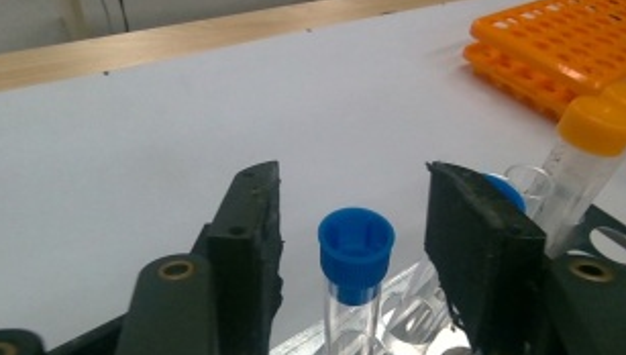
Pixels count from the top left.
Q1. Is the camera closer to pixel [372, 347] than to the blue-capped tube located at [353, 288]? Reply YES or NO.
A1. NO.

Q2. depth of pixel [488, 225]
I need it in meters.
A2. It's about 0.08 m away.

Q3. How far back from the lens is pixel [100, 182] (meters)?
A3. Maybe 0.27 m.

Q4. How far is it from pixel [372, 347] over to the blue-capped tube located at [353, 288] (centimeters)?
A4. Best guess: 5 cm.

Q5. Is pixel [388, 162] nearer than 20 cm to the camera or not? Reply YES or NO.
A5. NO.

